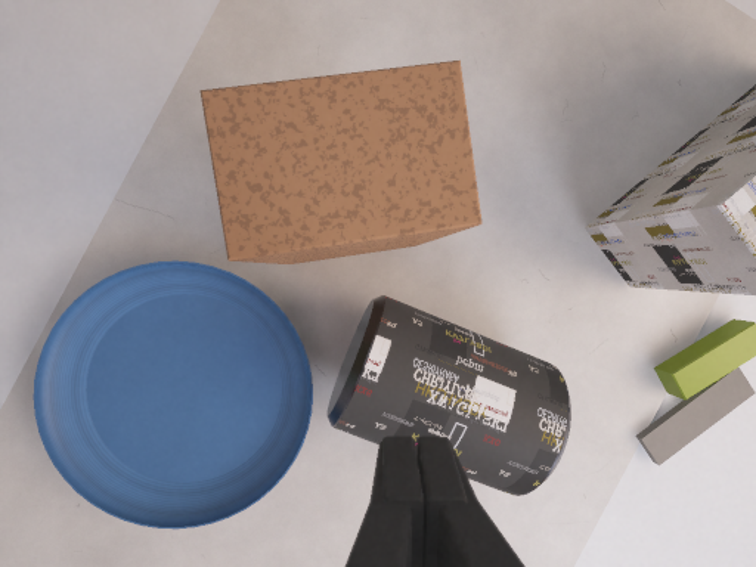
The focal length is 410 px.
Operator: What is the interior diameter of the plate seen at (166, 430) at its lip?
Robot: 6 in
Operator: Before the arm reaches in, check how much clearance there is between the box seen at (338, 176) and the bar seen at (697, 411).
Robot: 8 in
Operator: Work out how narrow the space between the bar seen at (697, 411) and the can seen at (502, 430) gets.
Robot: 4 in
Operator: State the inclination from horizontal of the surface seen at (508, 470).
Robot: 28 deg
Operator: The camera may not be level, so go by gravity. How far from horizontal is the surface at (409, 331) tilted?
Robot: 46 deg
